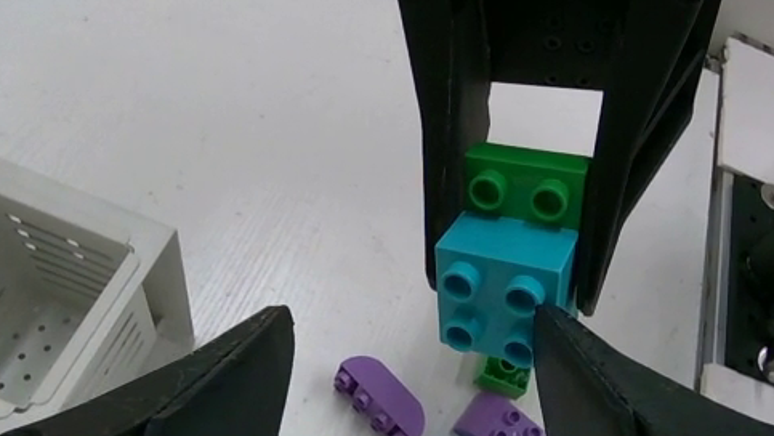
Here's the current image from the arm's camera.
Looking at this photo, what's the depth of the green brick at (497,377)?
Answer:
409 millimeters.
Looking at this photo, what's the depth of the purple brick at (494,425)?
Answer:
388 millimeters.
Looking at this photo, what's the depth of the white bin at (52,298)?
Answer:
349 millimeters.
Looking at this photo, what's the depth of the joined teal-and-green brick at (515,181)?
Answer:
157 millimeters.
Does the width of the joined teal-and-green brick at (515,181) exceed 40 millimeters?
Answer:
no
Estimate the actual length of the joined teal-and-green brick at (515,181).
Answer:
Best guess, 29 millimeters.
